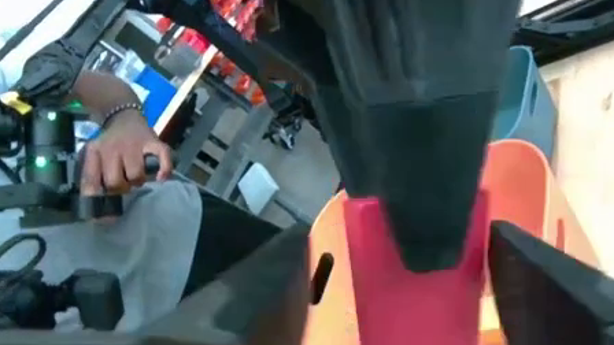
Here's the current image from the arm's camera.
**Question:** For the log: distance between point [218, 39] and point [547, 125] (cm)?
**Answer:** The vector from point [218, 39] to point [547, 125] has a length of 68.4 cm.

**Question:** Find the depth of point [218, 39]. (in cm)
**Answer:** Measured from the camera, point [218, 39] is 92.2 cm away.

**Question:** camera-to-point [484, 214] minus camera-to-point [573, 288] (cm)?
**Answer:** The extra depth of point [484, 214] over point [573, 288] is 2.9 cm.

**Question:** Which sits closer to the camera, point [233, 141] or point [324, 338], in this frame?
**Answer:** Comparing point [233, 141] and point [324, 338], the smaller distance from the camera belongs to point [324, 338].

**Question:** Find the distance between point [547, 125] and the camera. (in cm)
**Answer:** From where the picture was taken, point [547, 125] is about 43.7 cm away.

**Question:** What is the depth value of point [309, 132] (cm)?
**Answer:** Looking through the camera, point [309, 132] is about 357.6 cm away.

